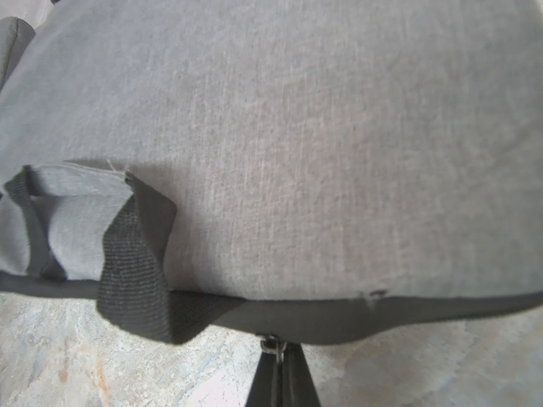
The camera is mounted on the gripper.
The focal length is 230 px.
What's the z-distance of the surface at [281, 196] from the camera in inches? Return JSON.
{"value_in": 3.1}
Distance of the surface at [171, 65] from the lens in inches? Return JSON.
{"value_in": 4.8}
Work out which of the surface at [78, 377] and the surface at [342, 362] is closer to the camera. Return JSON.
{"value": "surface at [342, 362]"}
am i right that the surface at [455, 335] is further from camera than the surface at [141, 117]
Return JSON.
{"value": false}
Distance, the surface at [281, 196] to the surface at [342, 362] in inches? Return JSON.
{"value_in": 3.3}
